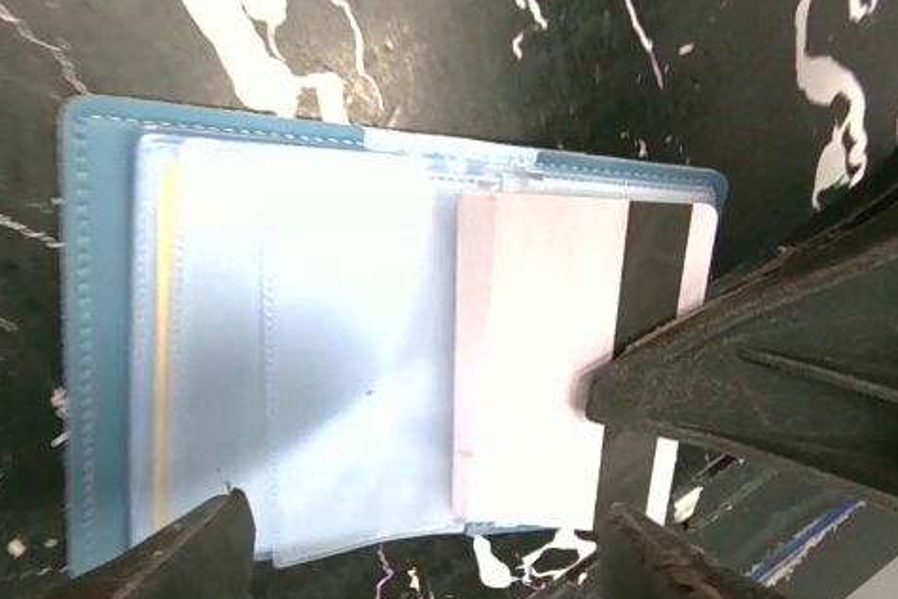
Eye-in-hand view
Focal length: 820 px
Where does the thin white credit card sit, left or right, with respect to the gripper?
Right.
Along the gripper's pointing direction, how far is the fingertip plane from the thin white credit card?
4.9 cm.
